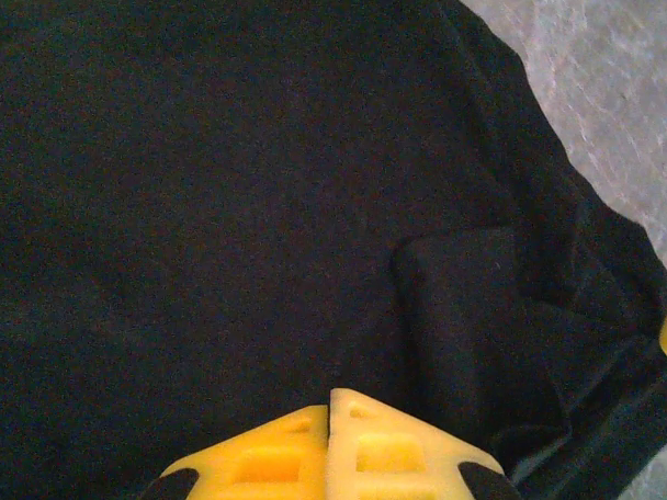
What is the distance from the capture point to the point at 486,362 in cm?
20.8

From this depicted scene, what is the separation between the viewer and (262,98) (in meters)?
0.186

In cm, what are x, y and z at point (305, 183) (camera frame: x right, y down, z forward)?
(-1.2, -2.9, 19.0)

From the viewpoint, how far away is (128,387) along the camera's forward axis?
0.528ft

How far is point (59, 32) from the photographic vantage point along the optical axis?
15.8 cm

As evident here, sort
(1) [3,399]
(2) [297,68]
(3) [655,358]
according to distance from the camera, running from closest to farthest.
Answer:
(1) [3,399]
(2) [297,68]
(3) [655,358]

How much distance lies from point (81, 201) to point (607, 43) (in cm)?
29.8

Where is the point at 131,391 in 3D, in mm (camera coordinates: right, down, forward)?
(-77, 54, 161)

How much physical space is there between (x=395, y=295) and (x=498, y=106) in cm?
11.7

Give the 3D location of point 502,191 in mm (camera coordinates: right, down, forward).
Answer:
(88, -30, 226)

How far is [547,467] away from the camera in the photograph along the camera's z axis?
0.719ft

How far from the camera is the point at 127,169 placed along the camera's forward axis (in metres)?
0.165

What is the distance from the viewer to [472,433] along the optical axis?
195 millimetres

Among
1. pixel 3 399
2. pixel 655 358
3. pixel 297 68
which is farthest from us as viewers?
pixel 655 358

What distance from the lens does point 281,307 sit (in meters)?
0.184

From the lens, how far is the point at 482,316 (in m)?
0.213

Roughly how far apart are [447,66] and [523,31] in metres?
0.060

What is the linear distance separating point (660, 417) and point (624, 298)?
2.86 inches

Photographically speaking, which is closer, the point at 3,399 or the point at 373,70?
the point at 3,399

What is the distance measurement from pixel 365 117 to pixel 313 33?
0.145 ft

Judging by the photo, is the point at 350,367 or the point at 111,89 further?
the point at 350,367

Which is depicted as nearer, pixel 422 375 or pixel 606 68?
pixel 422 375

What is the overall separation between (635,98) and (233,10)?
245 mm
